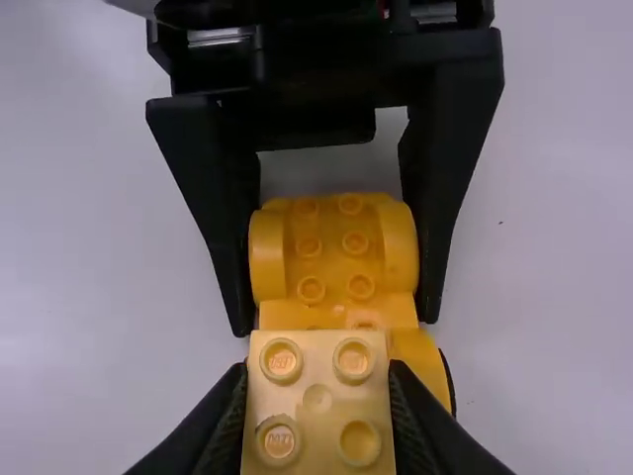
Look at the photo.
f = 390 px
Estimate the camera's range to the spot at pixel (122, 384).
0.138 m
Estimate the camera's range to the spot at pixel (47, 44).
0.239 m
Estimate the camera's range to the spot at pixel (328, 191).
0.177 m
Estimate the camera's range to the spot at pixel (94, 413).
0.134 m
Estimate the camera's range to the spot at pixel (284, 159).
0.186 m
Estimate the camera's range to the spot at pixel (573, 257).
0.156 m
